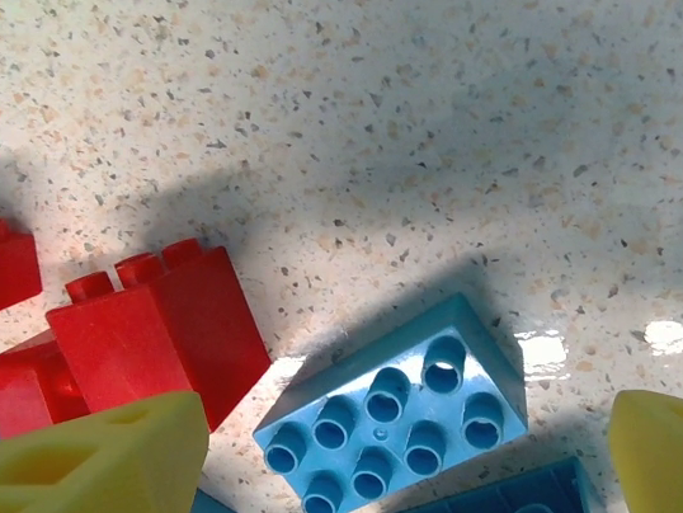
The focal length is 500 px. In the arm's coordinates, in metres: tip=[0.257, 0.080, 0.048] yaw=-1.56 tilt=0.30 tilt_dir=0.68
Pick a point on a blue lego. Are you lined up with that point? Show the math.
Blue lego: pixel (427, 398)
Where the gripper would land: (422, 366)
Gap right in the image ≈ 0.001 m
Gap up in the image ≈ -0.009 m
Image right, in the arm's axes = (cos(yaw), sin(yaw)) = (cos(-1.56), sin(-1.56)) = (0.011, -1.000)
Image up, in the arm's axes = (-sin(yaw), cos(yaw)) = (1.000, 0.011)
Move = gap right × image right + gap up × image up = 0.001 × (0.011, -1.000) + (-0.009) × (1.000, 0.011) = (-0.009, -0.001) m
New position = tip + move = (0.257, 0.080) + (-0.009, -0.001) = (0.248, 0.079) m
Length of the move = √((-0.009)² + (-0.001)²) = 0.009 m
Lined up (within 0.02 m)? 0.009 < 0.02, so yes
